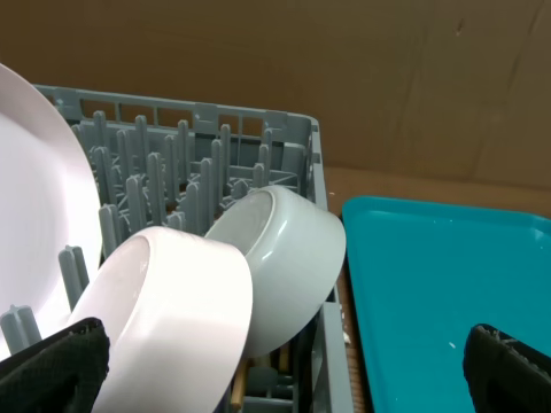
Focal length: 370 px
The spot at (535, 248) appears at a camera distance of 0.446 metres.
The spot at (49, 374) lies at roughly 0.075 metres from the camera.
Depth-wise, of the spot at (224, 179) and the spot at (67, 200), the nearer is the spot at (67, 200).
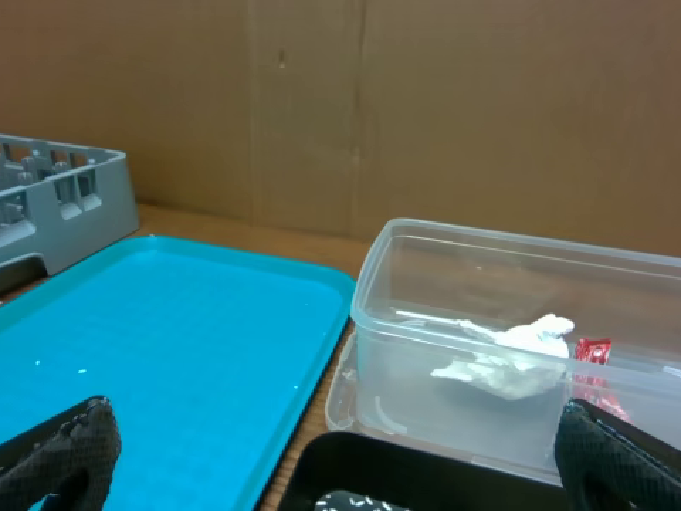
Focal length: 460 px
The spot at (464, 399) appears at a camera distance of 0.292 metres.
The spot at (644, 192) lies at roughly 0.529 metres from the camera.
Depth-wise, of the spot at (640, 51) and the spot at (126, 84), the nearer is the spot at (640, 51).
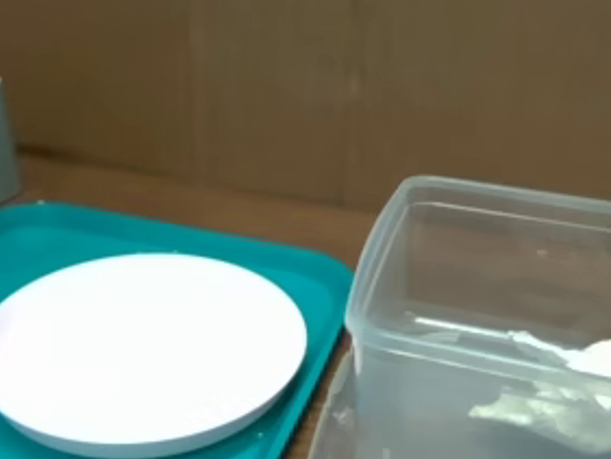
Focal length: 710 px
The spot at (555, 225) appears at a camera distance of 0.422 metres.
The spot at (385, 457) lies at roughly 0.330 metres from the camera.
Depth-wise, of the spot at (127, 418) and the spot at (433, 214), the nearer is the spot at (127, 418).
